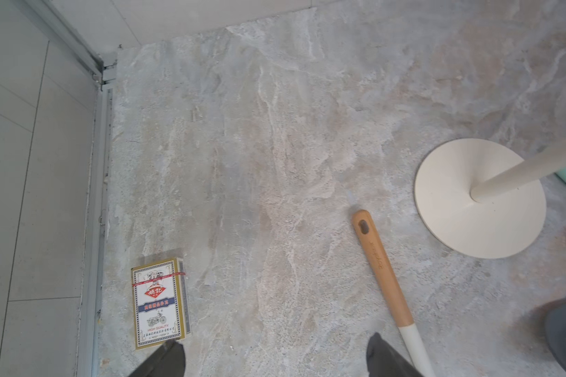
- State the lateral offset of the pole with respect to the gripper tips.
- Right 21.7 centimeters.
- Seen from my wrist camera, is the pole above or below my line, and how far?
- Up 4.2 centimeters.
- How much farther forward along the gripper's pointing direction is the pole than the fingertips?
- 11.9 centimeters.
